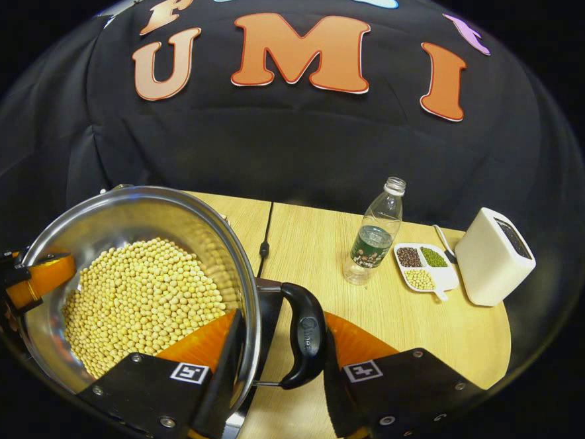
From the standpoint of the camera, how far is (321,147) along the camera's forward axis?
574 mm

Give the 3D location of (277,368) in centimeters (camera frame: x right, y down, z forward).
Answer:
(-1.4, 23.3, 23.5)

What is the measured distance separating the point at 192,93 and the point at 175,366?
2.298 feet

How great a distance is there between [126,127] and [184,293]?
70.2 cm

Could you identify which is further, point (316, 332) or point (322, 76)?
point (322, 76)

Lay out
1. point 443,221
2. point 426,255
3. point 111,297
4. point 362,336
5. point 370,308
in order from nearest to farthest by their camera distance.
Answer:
1. point 362,336
2. point 111,297
3. point 370,308
4. point 426,255
5. point 443,221

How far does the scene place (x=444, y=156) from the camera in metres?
0.518

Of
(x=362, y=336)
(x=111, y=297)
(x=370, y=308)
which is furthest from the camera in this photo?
(x=370, y=308)

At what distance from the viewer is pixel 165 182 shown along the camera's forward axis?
2.172 ft

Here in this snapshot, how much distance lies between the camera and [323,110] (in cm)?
50.6

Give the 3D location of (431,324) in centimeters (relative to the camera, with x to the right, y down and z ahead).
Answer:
(26.5, 20.8, 29.4)

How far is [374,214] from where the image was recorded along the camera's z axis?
12.14 inches

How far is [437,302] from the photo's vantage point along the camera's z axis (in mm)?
339

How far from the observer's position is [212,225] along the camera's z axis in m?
0.155

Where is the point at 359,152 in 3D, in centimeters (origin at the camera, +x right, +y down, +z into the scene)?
(19.0, -21.3, 56.6)

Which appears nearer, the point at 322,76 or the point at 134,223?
the point at 134,223

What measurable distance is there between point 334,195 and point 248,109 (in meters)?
0.379

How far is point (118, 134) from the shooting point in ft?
1.650

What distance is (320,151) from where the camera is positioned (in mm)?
580

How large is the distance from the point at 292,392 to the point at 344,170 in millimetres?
600

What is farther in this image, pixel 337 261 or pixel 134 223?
pixel 337 261

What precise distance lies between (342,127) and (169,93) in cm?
52.2

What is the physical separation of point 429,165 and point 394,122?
0.590 ft
